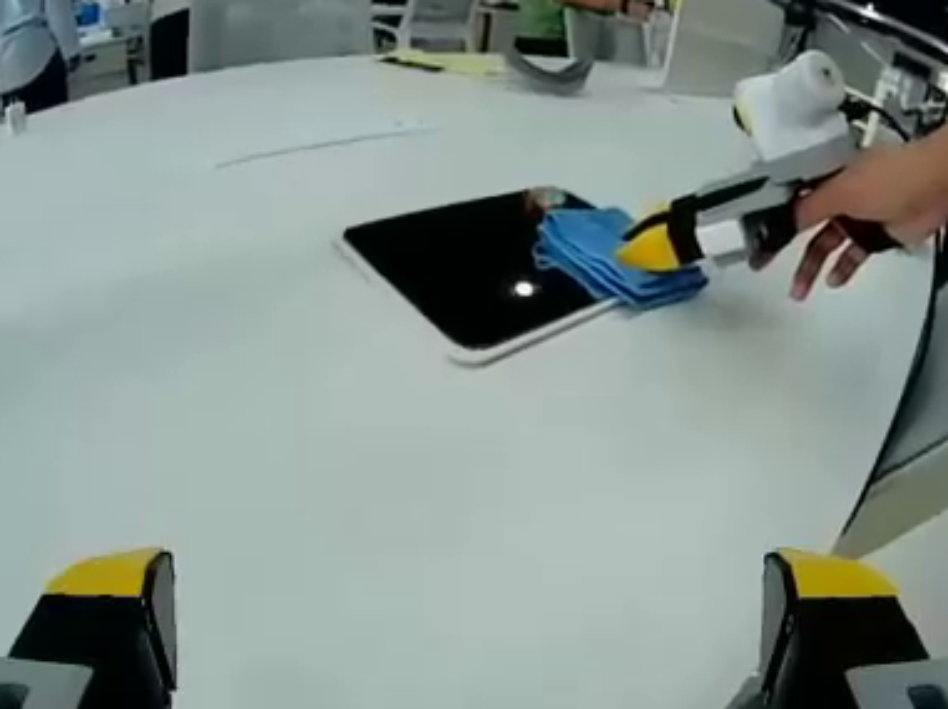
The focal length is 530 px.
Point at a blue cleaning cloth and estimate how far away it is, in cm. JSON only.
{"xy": [580, 240], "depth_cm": 38.0}
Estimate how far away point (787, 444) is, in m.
0.258
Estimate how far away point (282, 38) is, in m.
1.069
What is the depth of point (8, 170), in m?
0.514
